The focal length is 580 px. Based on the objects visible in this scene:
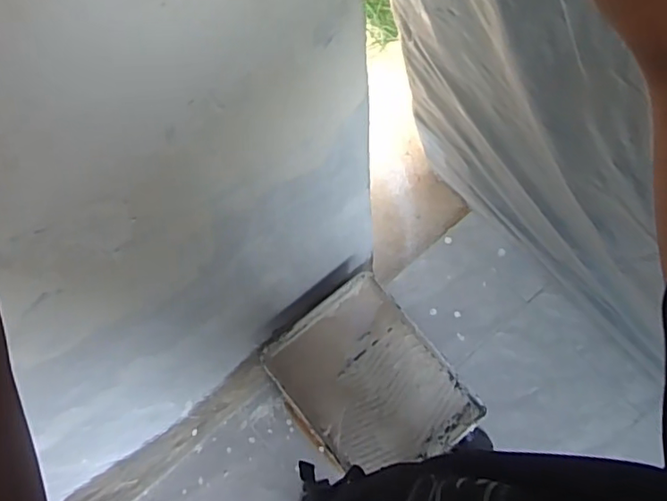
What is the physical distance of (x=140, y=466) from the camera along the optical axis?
1259 millimetres

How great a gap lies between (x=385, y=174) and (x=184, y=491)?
3.465 ft

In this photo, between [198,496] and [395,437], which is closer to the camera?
[395,437]

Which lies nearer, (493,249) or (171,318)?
(171,318)

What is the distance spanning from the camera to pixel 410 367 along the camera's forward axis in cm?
110.3

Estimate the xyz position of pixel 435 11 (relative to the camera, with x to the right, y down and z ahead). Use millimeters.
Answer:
(139, -324, 780)

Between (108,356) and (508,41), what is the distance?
2.031ft

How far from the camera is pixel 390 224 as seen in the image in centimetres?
170.9

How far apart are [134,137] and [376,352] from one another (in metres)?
0.76

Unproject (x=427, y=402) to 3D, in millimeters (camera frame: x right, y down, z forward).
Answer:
(176, 283, 1073)

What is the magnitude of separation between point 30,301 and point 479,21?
1.941ft

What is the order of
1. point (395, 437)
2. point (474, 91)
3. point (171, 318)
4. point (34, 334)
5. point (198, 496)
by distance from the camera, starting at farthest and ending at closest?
point (198, 496) → point (395, 437) → point (474, 91) → point (171, 318) → point (34, 334)

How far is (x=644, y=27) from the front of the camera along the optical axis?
0.917 feet

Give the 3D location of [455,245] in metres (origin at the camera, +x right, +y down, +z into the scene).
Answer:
(0.344, -0.014, 1.624)

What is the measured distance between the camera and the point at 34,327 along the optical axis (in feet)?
1.85

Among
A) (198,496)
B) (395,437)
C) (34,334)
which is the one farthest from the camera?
(198,496)

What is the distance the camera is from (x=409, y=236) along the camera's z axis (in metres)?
1.70

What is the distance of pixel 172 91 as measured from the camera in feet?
1.50

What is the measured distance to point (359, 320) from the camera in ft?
3.75

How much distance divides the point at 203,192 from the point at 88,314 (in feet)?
0.61

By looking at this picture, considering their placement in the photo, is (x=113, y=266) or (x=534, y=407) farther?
(x=534, y=407)

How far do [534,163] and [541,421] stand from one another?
31.83 inches

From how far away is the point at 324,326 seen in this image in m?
1.14
